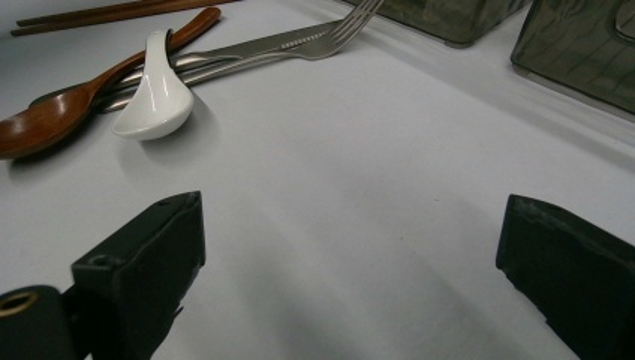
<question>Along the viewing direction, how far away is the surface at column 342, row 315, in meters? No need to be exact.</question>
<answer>0.11</answer>
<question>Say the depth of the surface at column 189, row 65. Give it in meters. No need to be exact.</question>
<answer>0.21</answer>
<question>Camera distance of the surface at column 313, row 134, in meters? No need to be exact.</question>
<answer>0.17</answer>
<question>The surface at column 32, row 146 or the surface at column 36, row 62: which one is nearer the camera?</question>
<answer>surface at column 32, row 146</answer>
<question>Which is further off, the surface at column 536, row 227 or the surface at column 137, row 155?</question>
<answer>surface at column 137, row 155</answer>
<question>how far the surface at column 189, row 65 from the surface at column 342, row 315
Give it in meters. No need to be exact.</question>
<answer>0.18</answer>
